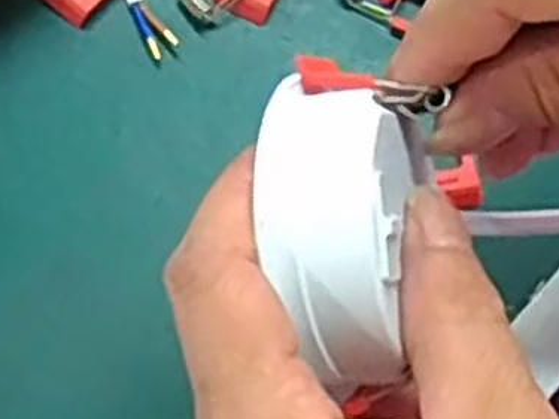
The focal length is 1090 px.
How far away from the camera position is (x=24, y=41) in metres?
0.33

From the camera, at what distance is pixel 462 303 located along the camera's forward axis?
0.21 m

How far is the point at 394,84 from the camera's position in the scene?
0.23 meters

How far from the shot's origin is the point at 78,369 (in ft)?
0.99

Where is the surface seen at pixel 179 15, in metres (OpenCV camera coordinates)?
(-0.030, -0.059, 0.329)

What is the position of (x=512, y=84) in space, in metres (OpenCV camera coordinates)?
(0.047, -0.026, 0.223)

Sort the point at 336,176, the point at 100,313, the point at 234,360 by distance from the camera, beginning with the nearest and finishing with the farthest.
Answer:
the point at 234,360 < the point at 336,176 < the point at 100,313

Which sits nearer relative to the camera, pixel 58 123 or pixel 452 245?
pixel 452 245

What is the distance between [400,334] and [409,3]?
143 millimetres

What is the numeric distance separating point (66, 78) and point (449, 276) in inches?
5.98

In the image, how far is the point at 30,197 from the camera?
0.31 meters

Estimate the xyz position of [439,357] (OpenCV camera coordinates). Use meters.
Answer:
(0.030, 0.028, 0.211)

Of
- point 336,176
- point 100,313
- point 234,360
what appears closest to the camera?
point 234,360

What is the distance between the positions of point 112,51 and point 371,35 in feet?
0.26

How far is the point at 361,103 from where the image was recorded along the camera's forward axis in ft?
0.76

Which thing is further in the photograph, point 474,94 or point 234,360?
point 474,94

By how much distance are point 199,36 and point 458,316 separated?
148 millimetres

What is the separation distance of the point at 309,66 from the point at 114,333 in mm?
105

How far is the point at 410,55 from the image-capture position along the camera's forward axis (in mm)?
226

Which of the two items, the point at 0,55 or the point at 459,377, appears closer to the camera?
the point at 459,377

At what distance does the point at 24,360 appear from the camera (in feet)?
0.99

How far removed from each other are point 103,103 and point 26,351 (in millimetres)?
76

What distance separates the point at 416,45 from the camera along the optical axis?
0.729ft
